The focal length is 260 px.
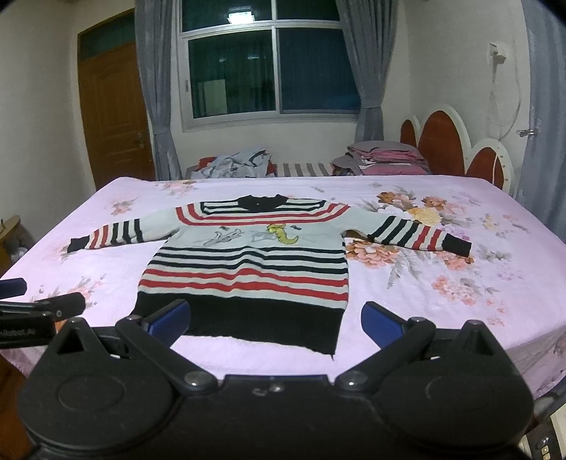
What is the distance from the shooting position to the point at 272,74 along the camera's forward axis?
80.35 inches

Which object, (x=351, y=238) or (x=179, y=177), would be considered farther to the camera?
(x=179, y=177)

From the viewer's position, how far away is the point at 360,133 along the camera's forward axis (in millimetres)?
2176

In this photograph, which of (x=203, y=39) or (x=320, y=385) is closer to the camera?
(x=320, y=385)

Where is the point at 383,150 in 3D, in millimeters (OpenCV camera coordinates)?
(657, -555, 1469)

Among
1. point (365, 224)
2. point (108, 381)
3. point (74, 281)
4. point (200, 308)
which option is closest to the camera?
point (108, 381)

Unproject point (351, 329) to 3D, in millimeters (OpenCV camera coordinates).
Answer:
(116, 140, 390)

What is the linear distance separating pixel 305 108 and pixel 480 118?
153.4 centimetres

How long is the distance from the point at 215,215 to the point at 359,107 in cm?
206.1

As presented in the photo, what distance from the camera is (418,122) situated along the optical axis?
1.819m

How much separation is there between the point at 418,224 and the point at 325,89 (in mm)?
1968

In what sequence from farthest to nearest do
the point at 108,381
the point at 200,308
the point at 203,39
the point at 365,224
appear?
the point at 203,39 → the point at 365,224 → the point at 200,308 → the point at 108,381

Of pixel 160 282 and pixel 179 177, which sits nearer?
pixel 160 282

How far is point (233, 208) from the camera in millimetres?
808

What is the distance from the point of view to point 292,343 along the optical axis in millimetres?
374

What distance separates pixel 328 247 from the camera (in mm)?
597

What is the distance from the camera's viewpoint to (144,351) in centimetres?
6.4

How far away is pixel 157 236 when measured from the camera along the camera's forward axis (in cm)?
66.5

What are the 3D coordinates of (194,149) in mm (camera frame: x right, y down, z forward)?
(-785, -862, 2301)

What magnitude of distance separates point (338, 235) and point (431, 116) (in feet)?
5.297

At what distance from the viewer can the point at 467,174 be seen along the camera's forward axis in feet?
4.102

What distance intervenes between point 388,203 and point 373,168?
2.268ft

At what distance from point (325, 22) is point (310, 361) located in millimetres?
2580
